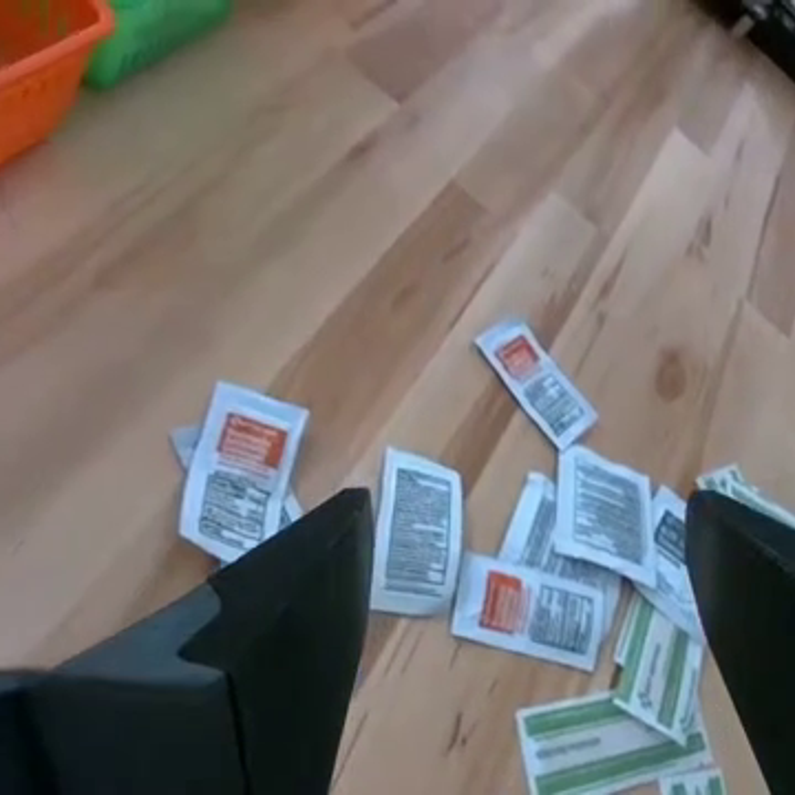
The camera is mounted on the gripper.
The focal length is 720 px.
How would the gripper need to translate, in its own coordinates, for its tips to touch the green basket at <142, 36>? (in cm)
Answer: 13.7 centimeters left, 9.5 centimeters up and 20.5 centimeters forward
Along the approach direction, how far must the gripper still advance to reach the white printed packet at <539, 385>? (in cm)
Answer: 21.6 centimeters
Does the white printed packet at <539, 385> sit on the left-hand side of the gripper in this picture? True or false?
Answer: false
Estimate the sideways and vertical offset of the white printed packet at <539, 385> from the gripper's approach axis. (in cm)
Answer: 2.0 centimeters right and 4.8 centimeters down
